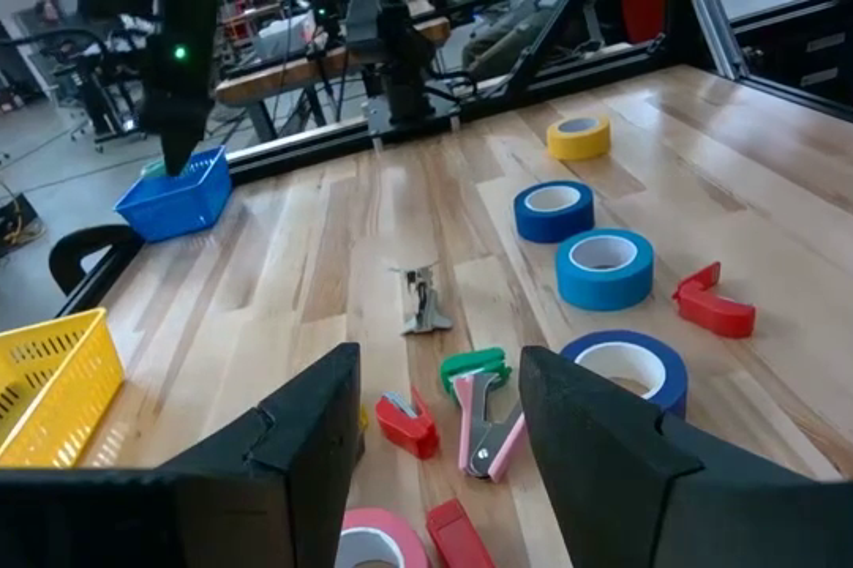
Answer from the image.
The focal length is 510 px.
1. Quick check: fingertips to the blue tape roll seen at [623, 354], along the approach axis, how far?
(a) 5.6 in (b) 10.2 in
(a) 5.6 in
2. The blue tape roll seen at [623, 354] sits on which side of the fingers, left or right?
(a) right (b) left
(a) right
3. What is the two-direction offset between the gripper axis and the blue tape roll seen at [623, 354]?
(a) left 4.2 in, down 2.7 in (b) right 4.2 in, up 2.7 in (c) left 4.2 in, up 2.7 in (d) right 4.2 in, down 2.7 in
(d) right 4.2 in, down 2.7 in
